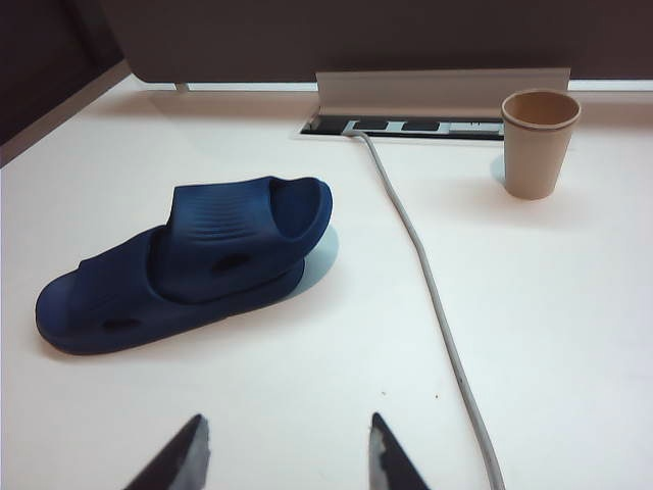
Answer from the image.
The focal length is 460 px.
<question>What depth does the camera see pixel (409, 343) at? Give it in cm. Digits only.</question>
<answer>41.2</answer>
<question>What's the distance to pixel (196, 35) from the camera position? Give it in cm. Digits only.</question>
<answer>81.3</answer>
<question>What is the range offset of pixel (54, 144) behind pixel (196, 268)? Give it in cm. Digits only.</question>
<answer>43.3</answer>
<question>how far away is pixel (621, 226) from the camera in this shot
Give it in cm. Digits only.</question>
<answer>47.2</answer>
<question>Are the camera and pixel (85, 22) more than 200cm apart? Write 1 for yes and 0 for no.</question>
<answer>1</answer>
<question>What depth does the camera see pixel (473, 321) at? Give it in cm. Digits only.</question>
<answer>41.8</answer>
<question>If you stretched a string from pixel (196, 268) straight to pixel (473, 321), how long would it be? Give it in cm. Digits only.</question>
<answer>25.4</answer>
